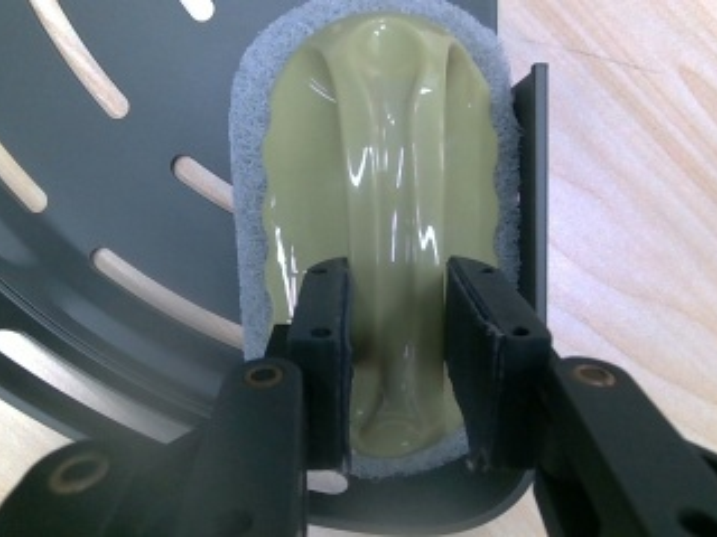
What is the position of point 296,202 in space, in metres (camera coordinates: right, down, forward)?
(-0.013, -0.014, 0.106)

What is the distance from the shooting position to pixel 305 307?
82 mm

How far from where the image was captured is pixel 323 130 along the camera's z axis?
3.90 inches

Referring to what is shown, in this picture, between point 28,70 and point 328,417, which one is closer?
point 328,417

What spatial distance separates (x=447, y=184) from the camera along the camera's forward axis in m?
0.10

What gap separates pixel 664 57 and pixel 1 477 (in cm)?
26.3

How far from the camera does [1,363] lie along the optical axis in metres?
0.13

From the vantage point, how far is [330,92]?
0.318 ft

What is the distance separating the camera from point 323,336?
0.07 metres

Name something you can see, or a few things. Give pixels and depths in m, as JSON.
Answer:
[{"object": "green scrub sponge", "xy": [386, 168], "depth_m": 0.093}]

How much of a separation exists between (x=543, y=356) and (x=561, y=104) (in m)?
0.11

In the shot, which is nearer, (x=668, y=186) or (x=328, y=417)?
(x=328, y=417)

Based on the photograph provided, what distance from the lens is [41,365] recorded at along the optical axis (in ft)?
0.53

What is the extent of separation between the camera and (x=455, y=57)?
0.10 m

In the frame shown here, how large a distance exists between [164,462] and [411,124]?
0.229 feet

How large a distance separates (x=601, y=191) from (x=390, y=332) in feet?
0.35

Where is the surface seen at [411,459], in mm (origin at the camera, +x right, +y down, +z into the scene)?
(14, 51, 129)

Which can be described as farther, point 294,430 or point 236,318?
point 236,318
